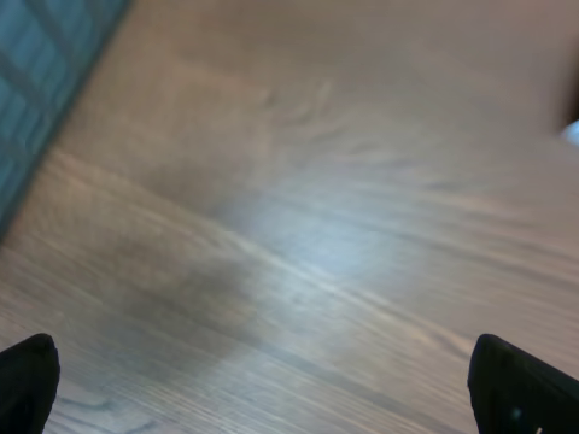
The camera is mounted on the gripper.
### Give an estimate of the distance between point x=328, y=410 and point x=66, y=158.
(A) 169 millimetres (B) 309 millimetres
(B) 309 millimetres

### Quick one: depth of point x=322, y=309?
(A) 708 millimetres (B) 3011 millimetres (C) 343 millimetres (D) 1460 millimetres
(C) 343 millimetres

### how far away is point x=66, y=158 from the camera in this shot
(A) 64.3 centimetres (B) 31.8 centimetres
(B) 31.8 centimetres

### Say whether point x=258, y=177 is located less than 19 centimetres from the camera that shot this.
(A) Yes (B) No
(B) No

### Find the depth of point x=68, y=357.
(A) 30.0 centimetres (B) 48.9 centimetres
(A) 30.0 centimetres

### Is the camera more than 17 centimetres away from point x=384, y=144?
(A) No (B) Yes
(B) Yes

